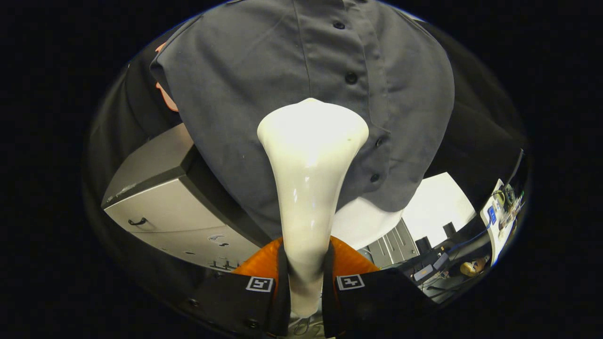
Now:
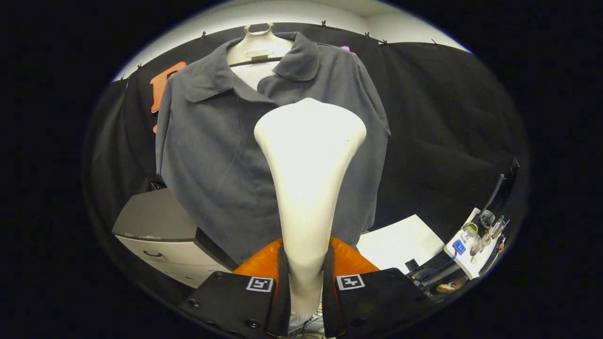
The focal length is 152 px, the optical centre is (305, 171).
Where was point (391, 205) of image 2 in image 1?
hidden
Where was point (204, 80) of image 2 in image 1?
out of view
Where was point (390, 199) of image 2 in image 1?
hidden
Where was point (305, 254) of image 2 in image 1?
moved
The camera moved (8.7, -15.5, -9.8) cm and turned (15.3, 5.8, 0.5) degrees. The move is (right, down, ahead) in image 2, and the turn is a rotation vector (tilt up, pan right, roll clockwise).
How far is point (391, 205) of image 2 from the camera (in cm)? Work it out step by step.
Same point in image 1: hidden, so can't triangulate
Depth ~ 113.7 cm
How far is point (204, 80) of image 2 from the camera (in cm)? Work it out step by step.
Same point in image 1: out of view, so can't triangulate
Depth ~ 15.8 cm
